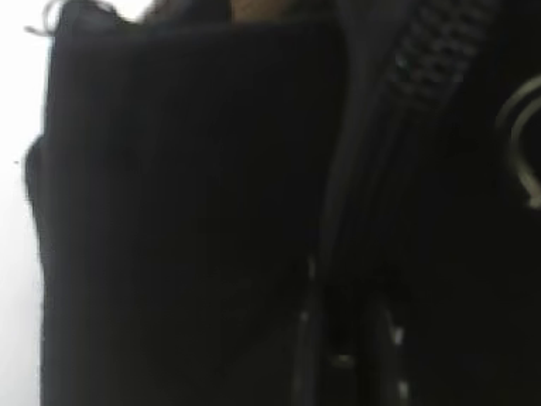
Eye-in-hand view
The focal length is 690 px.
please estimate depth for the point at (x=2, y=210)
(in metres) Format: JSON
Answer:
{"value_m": 0.296}
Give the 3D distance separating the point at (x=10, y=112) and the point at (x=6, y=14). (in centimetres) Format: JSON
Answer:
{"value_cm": 7.4}
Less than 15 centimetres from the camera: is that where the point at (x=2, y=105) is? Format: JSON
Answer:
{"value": false}
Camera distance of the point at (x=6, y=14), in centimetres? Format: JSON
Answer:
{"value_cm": 37.2}
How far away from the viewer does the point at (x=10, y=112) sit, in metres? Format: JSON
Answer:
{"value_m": 0.329}
